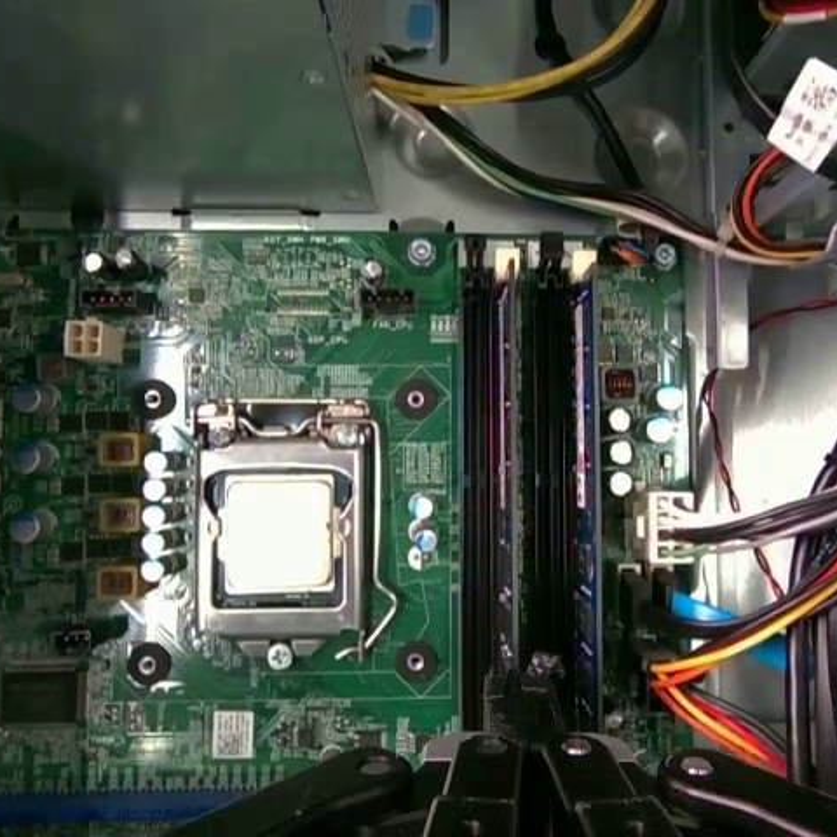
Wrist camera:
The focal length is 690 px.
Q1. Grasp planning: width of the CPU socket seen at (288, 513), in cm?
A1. 4.8 cm

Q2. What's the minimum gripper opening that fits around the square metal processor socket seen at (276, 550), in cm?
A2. 3.1 cm

